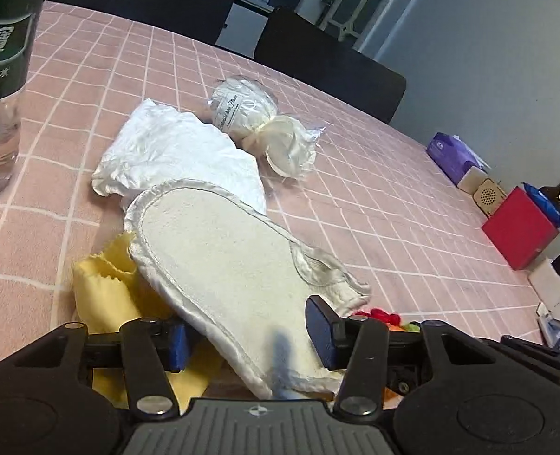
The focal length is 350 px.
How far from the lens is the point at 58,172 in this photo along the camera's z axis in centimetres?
18.1

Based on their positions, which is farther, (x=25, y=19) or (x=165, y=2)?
(x=165, y=2)

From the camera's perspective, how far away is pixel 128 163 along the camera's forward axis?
0.199 meters

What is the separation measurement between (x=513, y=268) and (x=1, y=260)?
72.3cm

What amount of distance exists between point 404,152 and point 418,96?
45.4 cm

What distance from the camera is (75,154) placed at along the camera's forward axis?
0.200 metres

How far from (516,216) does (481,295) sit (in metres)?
0.281

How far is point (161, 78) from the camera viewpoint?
0.356m

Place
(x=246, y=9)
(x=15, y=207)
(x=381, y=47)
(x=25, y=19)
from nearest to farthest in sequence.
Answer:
(x=25, y=19)
(x=15, y=207)
(x=381, y=47)
(x=246, y=9)

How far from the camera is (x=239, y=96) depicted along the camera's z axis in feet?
0.930

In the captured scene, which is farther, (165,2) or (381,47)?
(381,47)

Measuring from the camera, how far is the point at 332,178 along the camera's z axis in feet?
1.245

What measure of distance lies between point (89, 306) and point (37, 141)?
14.7 centimetres

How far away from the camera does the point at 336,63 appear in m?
0.759

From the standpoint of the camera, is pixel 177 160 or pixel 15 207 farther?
pixel 177 160

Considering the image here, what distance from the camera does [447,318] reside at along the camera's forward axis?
0.965ft

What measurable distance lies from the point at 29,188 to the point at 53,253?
0.165 ft

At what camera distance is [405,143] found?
76.1cm

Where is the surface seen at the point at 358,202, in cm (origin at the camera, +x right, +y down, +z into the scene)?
(8.6, -2.7, 37.0)

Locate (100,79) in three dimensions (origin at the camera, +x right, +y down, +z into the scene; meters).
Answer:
(-0.177, -0.148, 0.290)

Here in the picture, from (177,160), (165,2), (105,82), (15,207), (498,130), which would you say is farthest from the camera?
(498,130)

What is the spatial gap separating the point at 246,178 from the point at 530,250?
582 millimetres

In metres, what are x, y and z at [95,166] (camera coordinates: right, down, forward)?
(-0.120, -0.039, 0.202)
